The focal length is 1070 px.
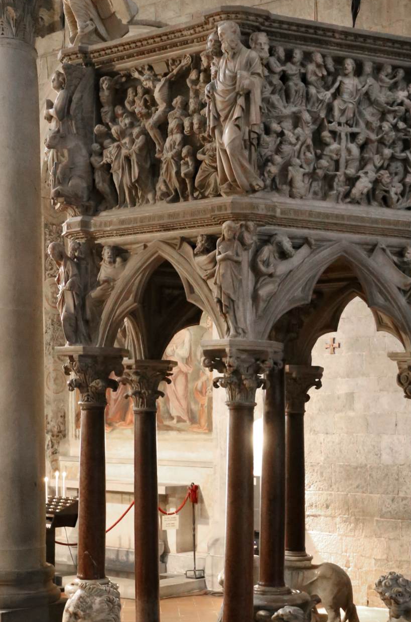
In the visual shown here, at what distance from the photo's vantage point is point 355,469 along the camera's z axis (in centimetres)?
1149

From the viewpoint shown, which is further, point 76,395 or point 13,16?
point 76,395

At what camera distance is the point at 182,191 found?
669 cm

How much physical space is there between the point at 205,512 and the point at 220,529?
2.10 ft

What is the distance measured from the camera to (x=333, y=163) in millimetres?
6626

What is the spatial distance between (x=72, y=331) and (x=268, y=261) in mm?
1580

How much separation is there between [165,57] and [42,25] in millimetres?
3370

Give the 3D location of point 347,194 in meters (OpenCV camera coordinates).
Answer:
(0.88, -0.73, 6.68)

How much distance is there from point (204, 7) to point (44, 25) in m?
3.74

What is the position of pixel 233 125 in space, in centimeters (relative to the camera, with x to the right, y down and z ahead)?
(16, -107, 622)

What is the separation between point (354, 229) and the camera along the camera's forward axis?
21.7 ft

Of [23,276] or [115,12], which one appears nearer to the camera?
[115,12]

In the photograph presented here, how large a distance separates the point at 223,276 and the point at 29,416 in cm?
351

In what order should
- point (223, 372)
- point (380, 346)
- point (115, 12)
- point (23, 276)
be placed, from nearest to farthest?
1. point (223, 372)
2. point (115, 12)
3. point (23, 276)
4. point (380, 346)

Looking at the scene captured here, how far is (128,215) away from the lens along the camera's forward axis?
6.91 meters

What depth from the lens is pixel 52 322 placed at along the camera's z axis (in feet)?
51.2

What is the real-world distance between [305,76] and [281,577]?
3.71 meters

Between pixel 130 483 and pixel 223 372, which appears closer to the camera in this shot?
pixel 223 372

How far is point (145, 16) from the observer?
13.7 m

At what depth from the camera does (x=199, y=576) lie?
12.4 meters

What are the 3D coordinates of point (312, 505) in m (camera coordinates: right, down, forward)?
(1.19, 2.16, 11.80)

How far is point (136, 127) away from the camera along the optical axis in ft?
22.8

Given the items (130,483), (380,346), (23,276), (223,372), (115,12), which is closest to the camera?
(223,372)
